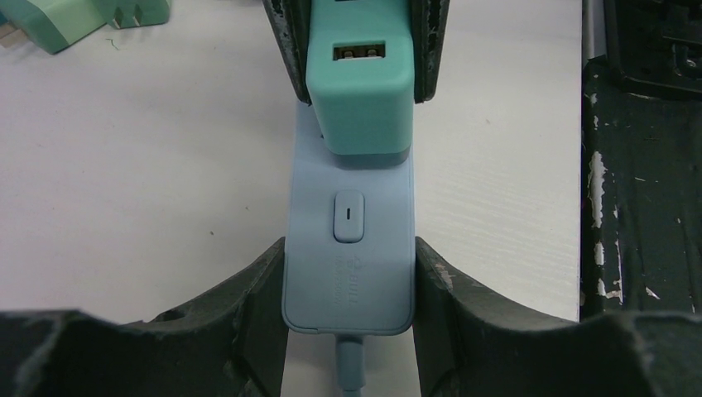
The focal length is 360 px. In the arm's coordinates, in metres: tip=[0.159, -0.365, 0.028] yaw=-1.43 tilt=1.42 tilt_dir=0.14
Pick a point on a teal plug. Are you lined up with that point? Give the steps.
Teal plug: at (359, 50)
Going straight down, the gripper lands at: (351, 244)
Error right in the image ≈ 0.006 m
Error up in the image ≈ 0.013 m
Image right, in the arm's axes = (cos(yaw), sin(yaw)) = (cos(-1.43), sin(-1.43)) = (0.140, -0.990)
Image up, in the arm's axes = (-sin(yaw), cos(yaw)) = (0.990, 0.140)
Move = error right · image right + error up · image up = 0.006 · (0.140, -0.990) + 0.013 · (0.990, 0.140) = (0.014, -0.004) m
New position = tip + move = (0.159, -0.365) + (0.014, -0.004) = (0.173, -0.369) m
Length of the move = √(0.014² + (-0.004)²) = 0.015 m
Lined up (within 0.02 m)? 0.015 < 0.02, so yes
